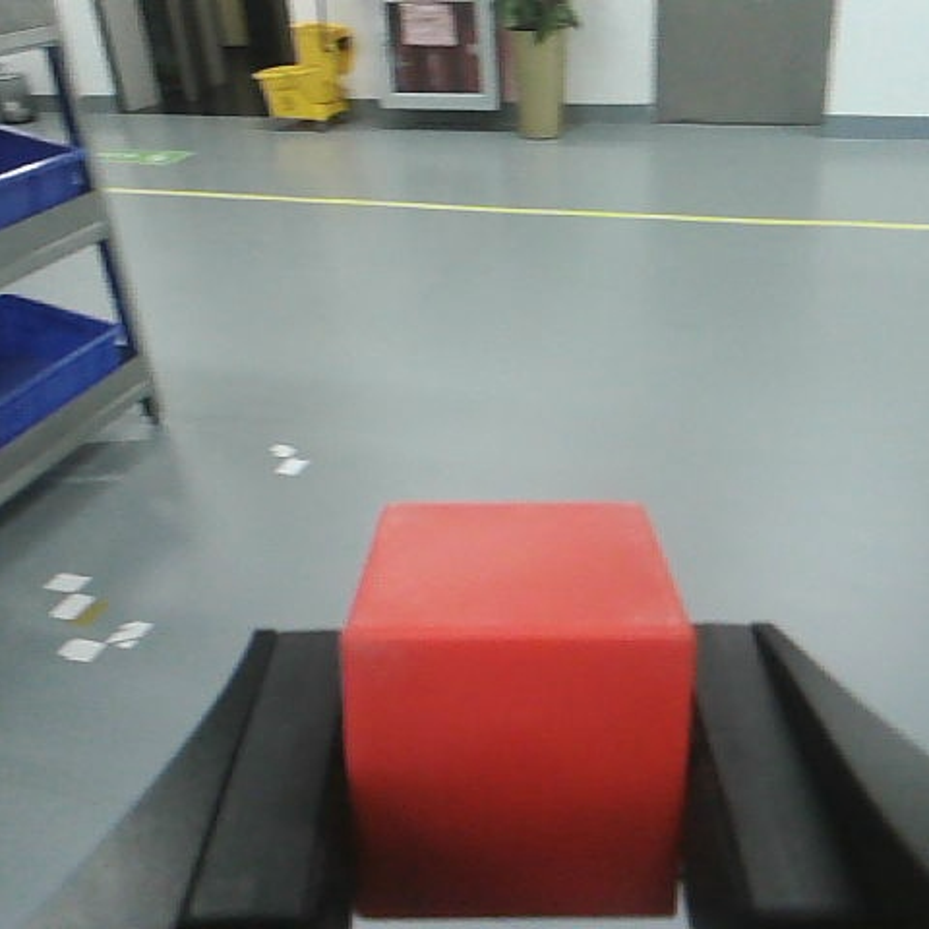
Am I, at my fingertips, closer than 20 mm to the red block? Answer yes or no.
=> no
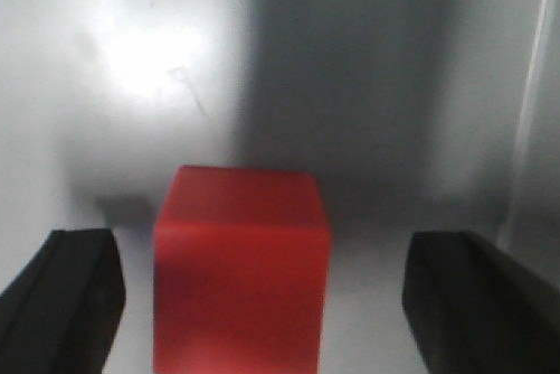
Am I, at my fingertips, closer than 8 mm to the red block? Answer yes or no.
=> no
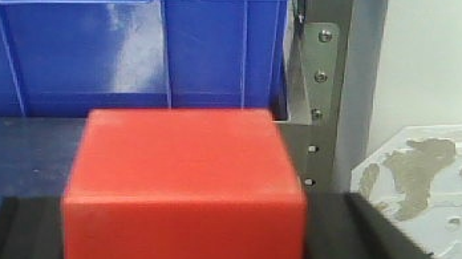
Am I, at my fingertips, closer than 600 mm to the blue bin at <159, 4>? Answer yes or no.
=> yes
